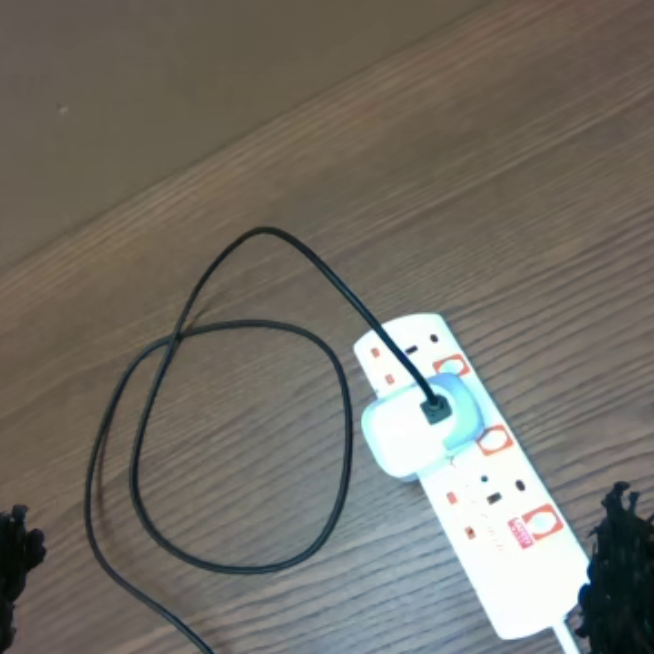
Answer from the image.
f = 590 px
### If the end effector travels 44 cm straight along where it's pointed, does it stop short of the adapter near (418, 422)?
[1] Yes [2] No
[2]

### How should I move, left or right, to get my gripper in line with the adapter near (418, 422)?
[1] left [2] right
[2]

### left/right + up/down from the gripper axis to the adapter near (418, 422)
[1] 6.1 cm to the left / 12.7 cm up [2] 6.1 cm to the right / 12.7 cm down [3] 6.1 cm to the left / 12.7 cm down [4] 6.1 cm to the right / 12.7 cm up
[2]

